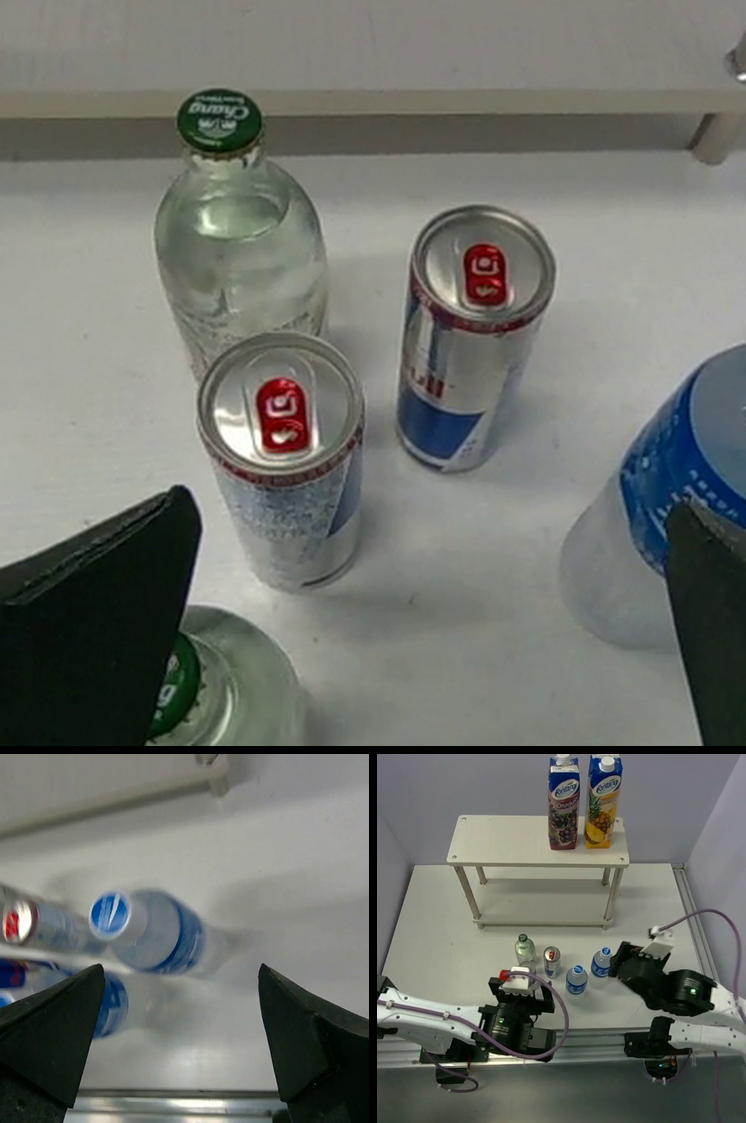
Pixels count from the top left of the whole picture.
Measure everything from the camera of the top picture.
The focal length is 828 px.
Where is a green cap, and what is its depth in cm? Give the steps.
Location: (220, 118)
Opposite edges: (178, 122), (262, 122)
Apparent size = 262 - 178 = 84 px
Actual size ≈ 2.6 cm
Distance from the camera = focal length × actual size / apparent size = 828 × 2.6 / 84 = 25.6 cm
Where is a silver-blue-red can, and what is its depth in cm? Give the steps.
Location: (474, 342)
Opposite edges: (405, 315), (525, 359)
Apparent size = √((525 - 405)² + (359 - 315)²) = 128 px
Actual size ≈ 4.8 cm
Distance from the camera = focal length × actual size / apparent size = 828 × 4.8 / 128 = 31.0 cm
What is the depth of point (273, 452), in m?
0.252
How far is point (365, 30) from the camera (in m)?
0.440
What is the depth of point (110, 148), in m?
0.464
